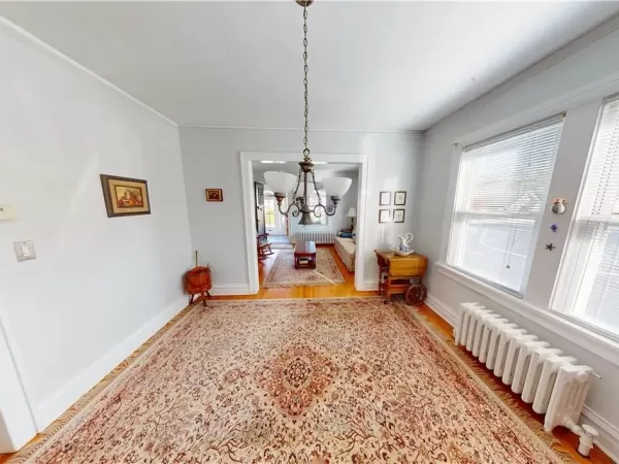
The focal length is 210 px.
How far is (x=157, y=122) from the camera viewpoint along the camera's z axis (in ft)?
7.74

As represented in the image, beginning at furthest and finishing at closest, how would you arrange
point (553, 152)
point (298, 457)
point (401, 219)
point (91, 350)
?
1. point (401, 219)
2. point (91, 350)
3. point (553, 152)
4. point (298, 457)

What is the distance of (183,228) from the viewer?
2.81 m

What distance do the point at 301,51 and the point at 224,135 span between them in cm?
169

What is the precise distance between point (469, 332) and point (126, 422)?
2.64 meters

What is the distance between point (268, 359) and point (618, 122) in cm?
286

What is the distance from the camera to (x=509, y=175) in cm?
176

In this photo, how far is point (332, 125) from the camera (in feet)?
8.67

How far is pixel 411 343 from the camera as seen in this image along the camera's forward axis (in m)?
2.01

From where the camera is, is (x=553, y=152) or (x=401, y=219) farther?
(x=401, y=219)

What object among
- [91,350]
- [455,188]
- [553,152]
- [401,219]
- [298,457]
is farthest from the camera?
[401,219]

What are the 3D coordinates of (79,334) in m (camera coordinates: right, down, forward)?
(-1.68, 0.76, 1.60)

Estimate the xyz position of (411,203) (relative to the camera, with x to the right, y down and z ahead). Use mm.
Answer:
(1482, -407, 2953)

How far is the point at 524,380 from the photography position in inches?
54.9

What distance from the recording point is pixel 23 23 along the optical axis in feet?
4.06

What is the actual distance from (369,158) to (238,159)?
175 centimetres

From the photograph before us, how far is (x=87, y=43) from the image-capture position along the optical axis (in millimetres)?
1374

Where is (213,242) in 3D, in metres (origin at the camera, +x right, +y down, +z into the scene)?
(-1.33, 0.15, 2.99)

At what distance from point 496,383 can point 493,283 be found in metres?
0.80

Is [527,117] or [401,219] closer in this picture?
[527,117]

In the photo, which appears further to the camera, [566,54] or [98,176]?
[98,176]

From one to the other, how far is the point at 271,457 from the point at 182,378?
0.98 m

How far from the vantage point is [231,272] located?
10.2 ft
